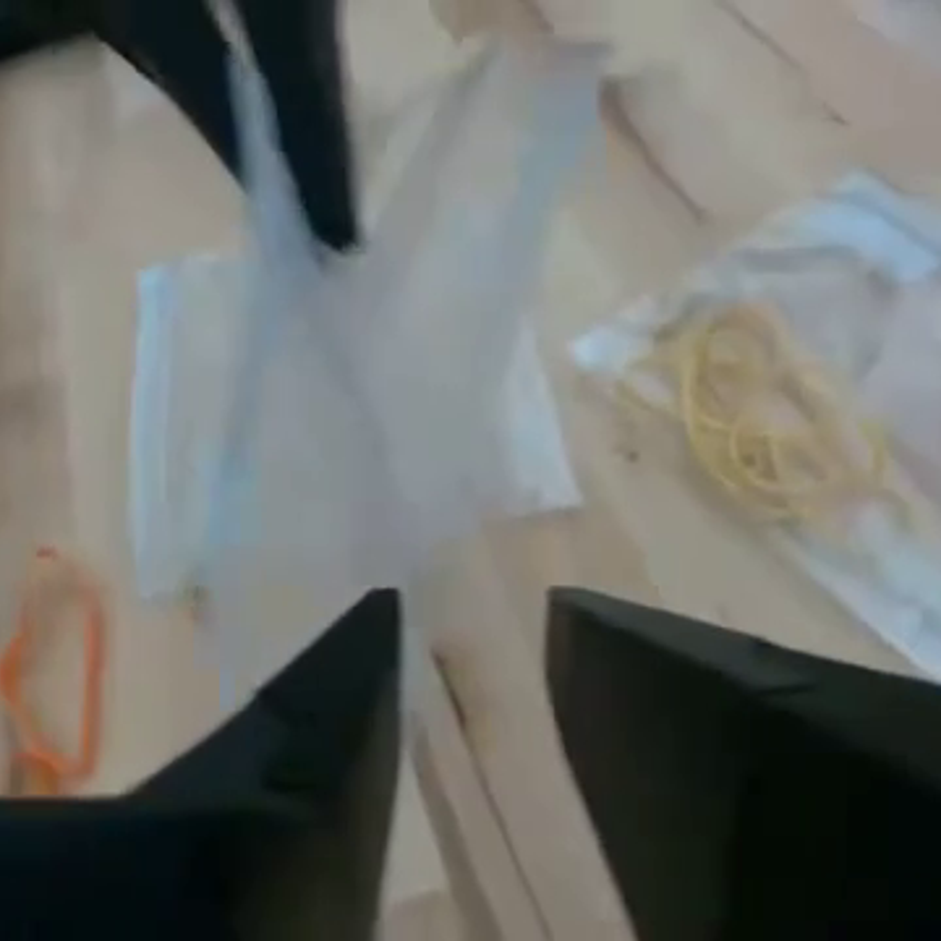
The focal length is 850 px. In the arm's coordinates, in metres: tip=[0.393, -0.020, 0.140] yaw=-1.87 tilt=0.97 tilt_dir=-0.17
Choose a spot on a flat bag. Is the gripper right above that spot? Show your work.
Flat bag: at (937, 458)
Where the gripper would land: (530, 845)
Offset right in the picture ≈ 0.137 m
Offset up in the picture ≈ 0.109 m
Picture right, in the arm's axes = (cos(yaw), sin(yaw)) = (cos(-1.87), sin(-1.87)) = (-0.295, -0.956)
Picture up, in the arm's axes = (-sin(yaw), cos(yaw)) = (0.956, -0.295)
Move = offset right × picture right + offset up × picture up = 0.137 × (-0.295, -0.956) + 0.109 × (0.956, -0.295) = (0.064, -0.163) m
Target = tip + move = (0.393, -0.020) + (0.064, -0.163) = (0.457, -0.183) m
Length of the move = √(0.064² + (-0.163)²) = 0.175 m
Lined up (within 0.02 m)? 0.175 ≥ 0.02, so no
